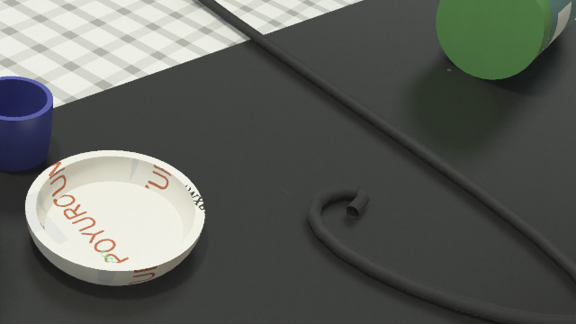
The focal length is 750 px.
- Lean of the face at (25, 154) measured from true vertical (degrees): 4
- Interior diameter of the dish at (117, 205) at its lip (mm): 59
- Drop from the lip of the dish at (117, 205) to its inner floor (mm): 11
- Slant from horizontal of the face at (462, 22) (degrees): 90
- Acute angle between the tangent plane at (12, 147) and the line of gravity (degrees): 2
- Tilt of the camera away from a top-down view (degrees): 53
